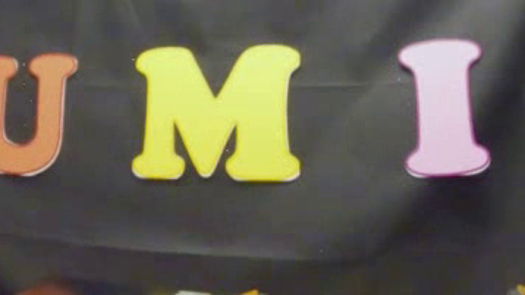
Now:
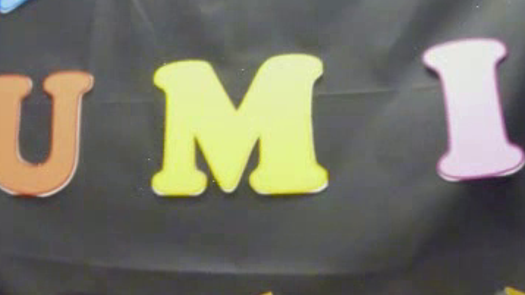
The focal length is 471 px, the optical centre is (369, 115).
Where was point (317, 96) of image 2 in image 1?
[293, 87]
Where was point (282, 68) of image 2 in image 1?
[261, 58]
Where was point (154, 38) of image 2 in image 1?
[137, 24]
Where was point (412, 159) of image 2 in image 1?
[382, 153]
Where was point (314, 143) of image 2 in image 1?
[288, 133]
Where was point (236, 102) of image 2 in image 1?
[215, 90]
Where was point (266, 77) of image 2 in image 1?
[245, 66]
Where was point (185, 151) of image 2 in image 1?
[165, 136]
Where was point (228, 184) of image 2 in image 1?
[205, 169]
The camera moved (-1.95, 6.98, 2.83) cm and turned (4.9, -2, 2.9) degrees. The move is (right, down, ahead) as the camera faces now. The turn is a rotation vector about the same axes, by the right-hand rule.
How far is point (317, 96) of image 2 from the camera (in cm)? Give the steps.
In image 1: (293, 87)
Lens distortion: small
With the camera's turn undone = (293, 87) rotated by (-4.9, 2, -2.9) degrees = (310, 131)
Parallax in y = 131 - 96 = 35 px
Pixels from centre = 131 - 115 = 16 px
Depth = (focal length * move down - pixels from centre * move ahead) / parallax = (471 * 6.98 - 16 * 2.83) / 35 = (3287.58 - 45.28) / 35 = 3242.3 / 35 = 92.6 cm
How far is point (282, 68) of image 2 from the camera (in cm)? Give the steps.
In image 1: (261, 58)
Lens distortion: too large to triangulate
Depth by eye ~ 93.5 cm
